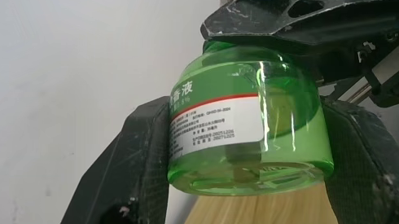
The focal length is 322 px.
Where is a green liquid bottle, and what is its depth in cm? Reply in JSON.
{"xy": [246, 119], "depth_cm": 7.3}
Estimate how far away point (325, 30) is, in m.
0.086
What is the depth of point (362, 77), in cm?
13.2
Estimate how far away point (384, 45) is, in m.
0.112
